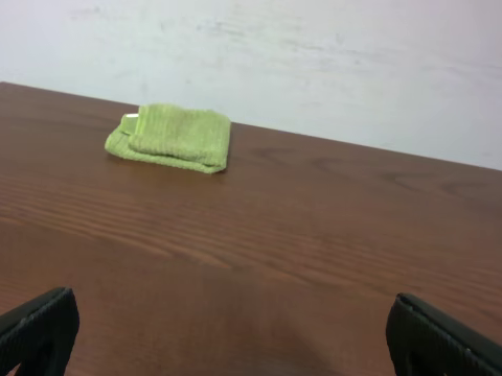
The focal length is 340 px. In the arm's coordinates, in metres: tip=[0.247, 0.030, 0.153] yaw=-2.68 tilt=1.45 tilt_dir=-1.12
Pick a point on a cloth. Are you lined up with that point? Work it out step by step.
Cloth: pixel (178, 137)
Going straight down, the gripper lands: below the picture
Gap right in the picture ≈ -0.060 m
Gap up in the picture ≈ 0.380 m
Picture right, in the arm's axes = (cos(yaw), sin(yaw)) = (cos(-2.68), sin(-2.68)) = (-0.895, -0.445)
Picture up, in the arm's axes = (-sin(yaw), cos(yaw)) = (0.445, -0.895)
Move = gap right × picture right + gap up × picture up = -0.060 × (-0.895, -0.445) + 0.380 × (0.445, -0.895) = (0.223, -0.313) m
New position = tip + move = (0.247, 0.030) + (0.223, -0.313) = (0.470, -0.283) m
Distance to move = √(0.223² + (-0.313)²) = 0.384 m
Lined up (within 0.02 m)? 0.384 ≥ 0.02, so no
